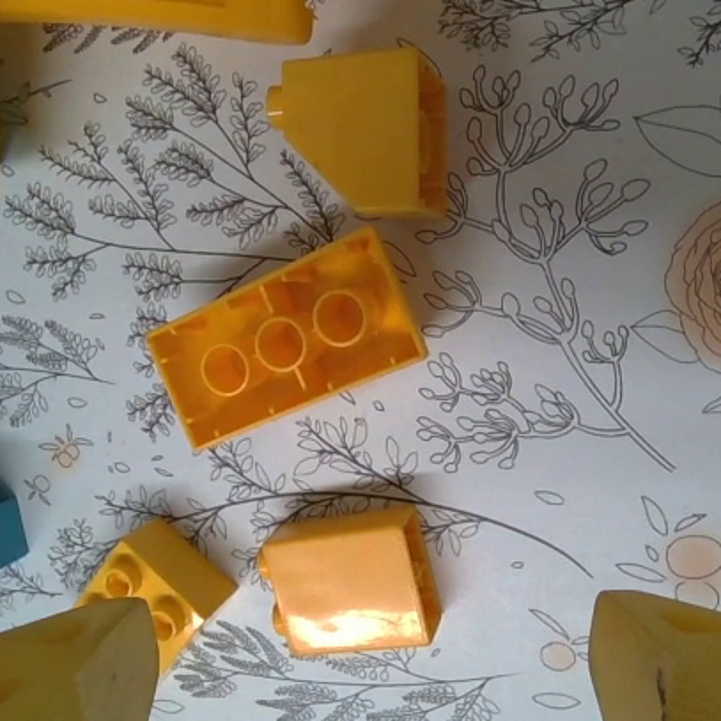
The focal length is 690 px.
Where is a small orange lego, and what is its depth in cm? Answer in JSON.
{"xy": [153, 565], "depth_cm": 18.5}
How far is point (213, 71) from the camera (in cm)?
17.9
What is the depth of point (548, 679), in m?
0.176
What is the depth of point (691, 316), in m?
0.155
